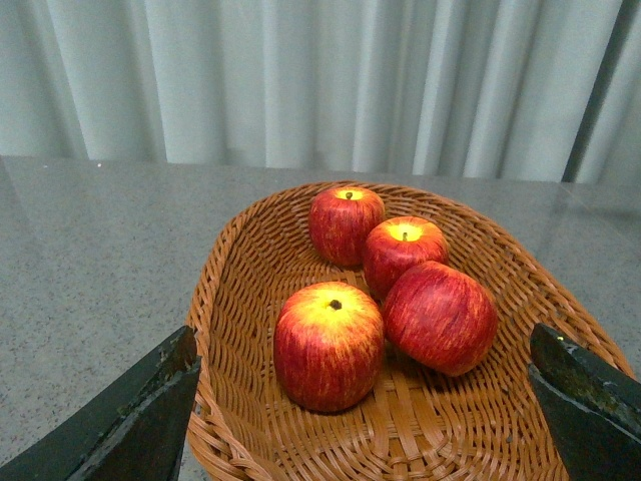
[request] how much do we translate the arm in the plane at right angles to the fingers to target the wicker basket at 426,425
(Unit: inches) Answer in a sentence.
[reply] The end effector points straight at the wicker basket after shifting 2.1 in to the right and 5.6 in down.
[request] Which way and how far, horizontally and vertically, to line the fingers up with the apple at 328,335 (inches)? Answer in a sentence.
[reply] The end effector points straight at the apple at 328,335 after shifting 0.2 in to the left and 3.3 in down.
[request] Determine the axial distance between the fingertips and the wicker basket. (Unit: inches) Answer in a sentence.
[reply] The fingertips would come level with the wicker basket after a forward move of 2.8 in.
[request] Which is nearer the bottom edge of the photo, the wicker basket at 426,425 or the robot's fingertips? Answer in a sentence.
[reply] The wicker basket at 426,425 is nearer the bottom of the photo than the robot's fingertips.
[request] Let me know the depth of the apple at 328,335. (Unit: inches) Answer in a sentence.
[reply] The camera is separated from the apple at 328,335 by 8.6 in.
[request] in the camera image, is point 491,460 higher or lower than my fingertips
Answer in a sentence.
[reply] In the camera image, point 491,460 appears lower than the fingertips.
